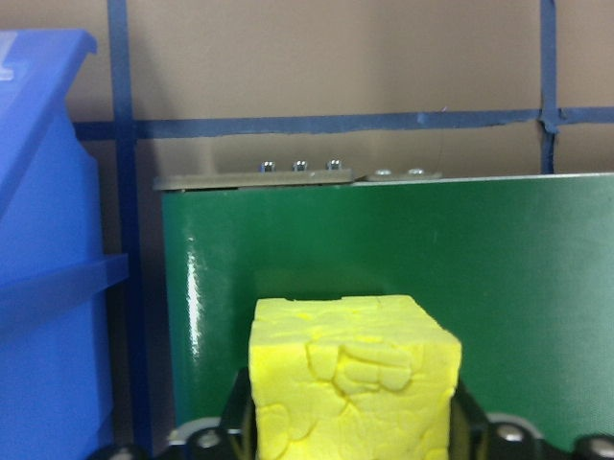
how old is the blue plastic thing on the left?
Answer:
Can't tell its age from a photo.
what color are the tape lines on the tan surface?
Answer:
Dark blue
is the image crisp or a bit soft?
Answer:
A bit soft and grainy
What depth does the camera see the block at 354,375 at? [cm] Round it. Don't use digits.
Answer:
twelve centimetres
